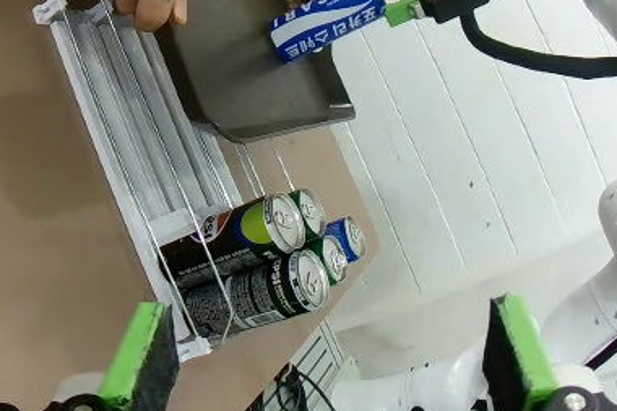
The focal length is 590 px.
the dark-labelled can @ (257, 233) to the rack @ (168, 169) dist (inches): 7
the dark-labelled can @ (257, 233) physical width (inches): 2
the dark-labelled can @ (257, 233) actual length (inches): 5
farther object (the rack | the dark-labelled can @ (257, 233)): rack
